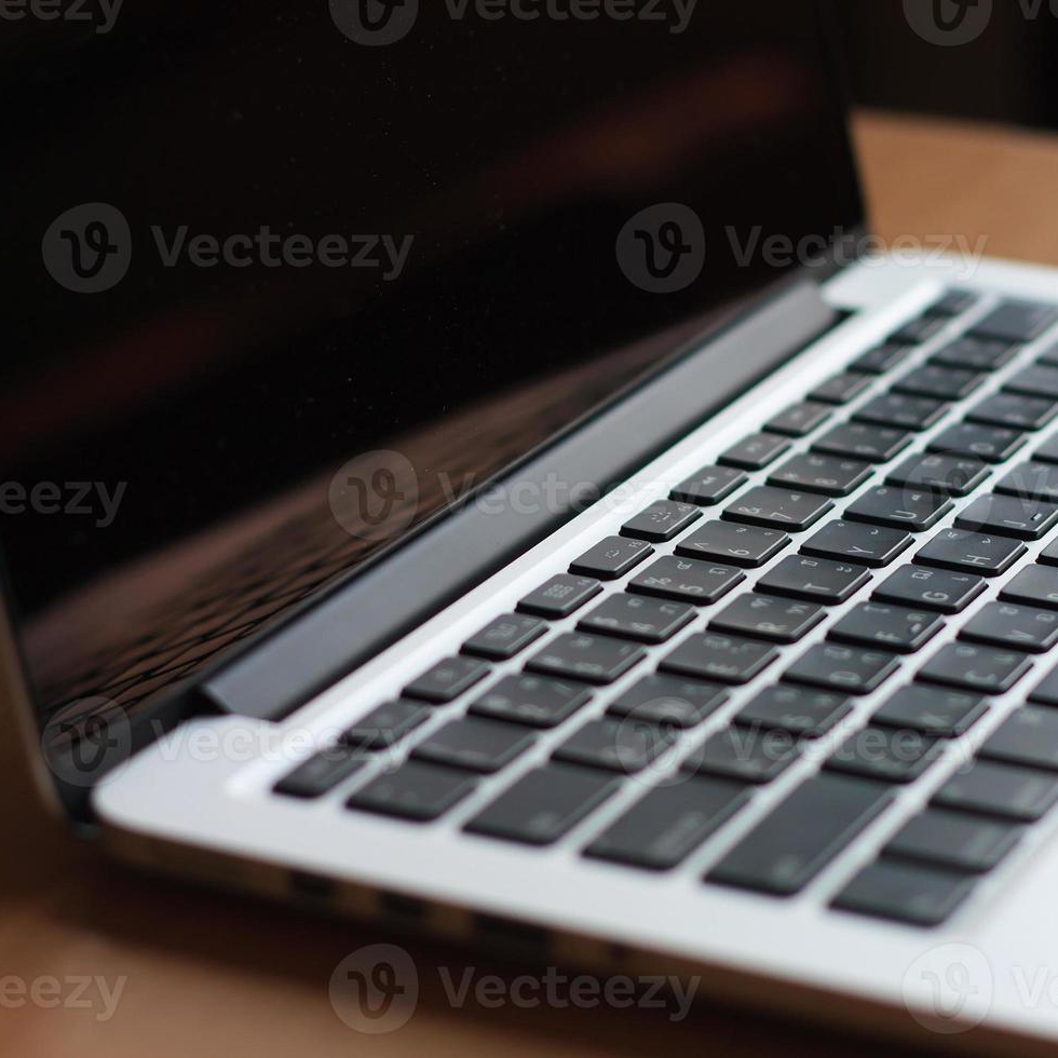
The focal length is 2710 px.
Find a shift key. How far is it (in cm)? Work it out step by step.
Position in the image: (802, 836)
Endpoints: (723, 884), (880, 783)
Size in pixels = √((880 − 723)² + (884 − 783)²) = 187 px
Physical size ≈ 3.2 cm
Distance = focal length × physical size ÷ size in pixels = 2710 × 3.2 ÷ 187 = 46.4 cm
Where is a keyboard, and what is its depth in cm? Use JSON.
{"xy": [886, 609], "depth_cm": 53.8}
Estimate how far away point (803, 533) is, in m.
0.575
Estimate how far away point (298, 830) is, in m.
0.479
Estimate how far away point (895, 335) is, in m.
0.677
